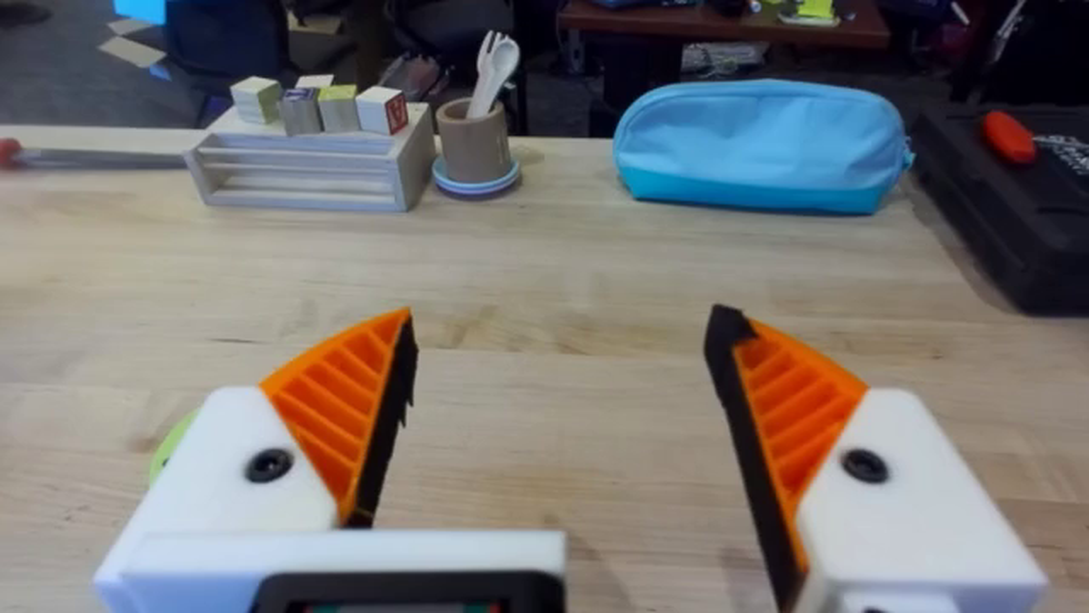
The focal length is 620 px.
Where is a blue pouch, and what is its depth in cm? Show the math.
Location: (773, 145)
Opposite edges: (614, 138), (909, 151)
Size in pixels = √((909 − 614)² + (151 − 138)²) = 295 px
Physical size ≈ 23.7 cm
Distance = focal length × physical size / size in pixels = 620 × 23.7 / 295 = 49.8 cm
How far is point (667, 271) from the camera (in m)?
0.47
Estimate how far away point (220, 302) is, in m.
0.44
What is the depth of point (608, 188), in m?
0.56
